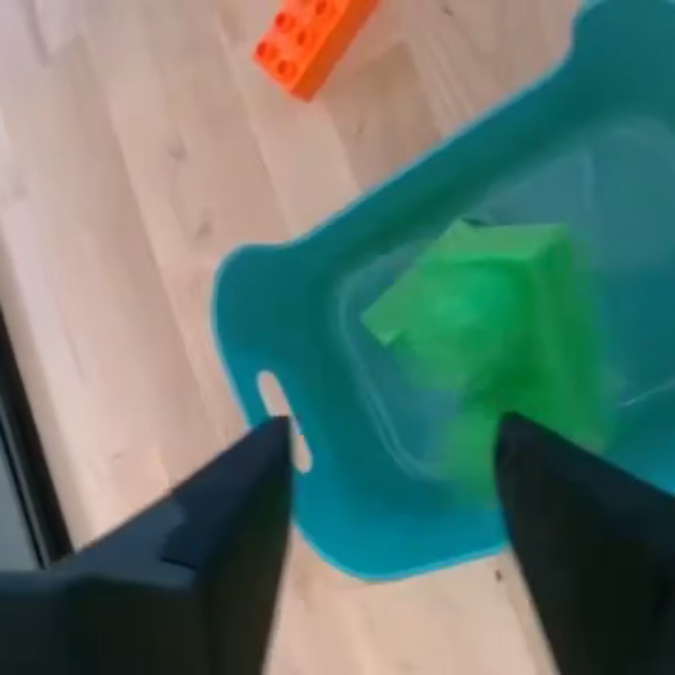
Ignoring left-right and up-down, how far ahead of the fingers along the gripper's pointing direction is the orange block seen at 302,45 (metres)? 0.222 m.
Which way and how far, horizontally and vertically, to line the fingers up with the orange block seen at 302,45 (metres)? Left by 0.028 m; up by 0.090 m.
